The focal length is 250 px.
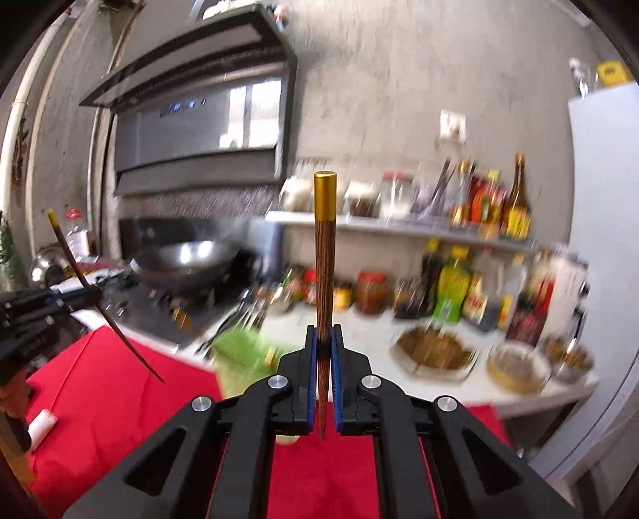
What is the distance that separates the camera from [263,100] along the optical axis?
613 millimetres

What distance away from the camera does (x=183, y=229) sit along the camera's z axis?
864mm

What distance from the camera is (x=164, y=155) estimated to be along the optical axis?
0.727 meters

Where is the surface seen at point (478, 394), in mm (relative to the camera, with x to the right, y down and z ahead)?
(328, 257, 396)

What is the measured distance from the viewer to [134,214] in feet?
2.931

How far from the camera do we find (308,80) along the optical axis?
62.4 cm

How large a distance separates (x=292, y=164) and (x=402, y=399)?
0.773 metres

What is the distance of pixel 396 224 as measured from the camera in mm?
601

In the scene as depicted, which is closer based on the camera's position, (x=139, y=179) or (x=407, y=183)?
(x=407, y=183)

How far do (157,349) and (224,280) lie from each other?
40.7 centimetres

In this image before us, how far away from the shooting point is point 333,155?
695mm

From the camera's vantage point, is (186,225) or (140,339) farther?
(186,225)

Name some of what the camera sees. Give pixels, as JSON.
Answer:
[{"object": "basket", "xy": [240, 359]}, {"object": "like chopstick", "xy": [324, 272]}]

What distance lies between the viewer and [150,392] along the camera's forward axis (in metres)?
0.344

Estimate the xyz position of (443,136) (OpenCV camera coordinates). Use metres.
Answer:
(0.372, -0.419, 0.607)

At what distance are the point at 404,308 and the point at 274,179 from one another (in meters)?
0.556

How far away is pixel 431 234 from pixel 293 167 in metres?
0.463
